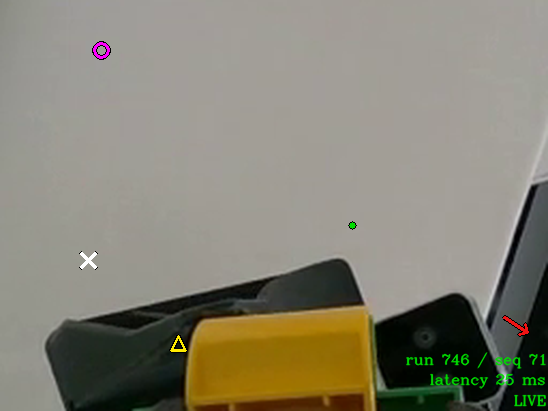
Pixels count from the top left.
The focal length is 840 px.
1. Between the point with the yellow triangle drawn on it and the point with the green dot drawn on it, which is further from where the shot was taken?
Of the point with the green dot drawn on it and the point with the yellow triangle drawn on it, the one farther from the camera is the point with the green dot drawn on it.
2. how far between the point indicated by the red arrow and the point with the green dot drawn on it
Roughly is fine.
In the real scene, the point indicated by the red arrow and the point with the green dot drawn on it are separated by 356 centimetres, point to point.
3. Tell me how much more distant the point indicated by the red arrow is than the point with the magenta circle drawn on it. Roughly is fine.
The point indicated by the red arrow sits deeper in the scene than the point with the magenta circle drawn on it, by 332 centimetres.
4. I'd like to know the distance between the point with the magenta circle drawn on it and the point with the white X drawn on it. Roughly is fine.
The estimated distance from the point with the white X drawn on it to the point with the magenta circle drawn on it is 19 centimetres.
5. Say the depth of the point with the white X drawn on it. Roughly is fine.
The depth of the point with the white X drawn on it is 79 centimetres.
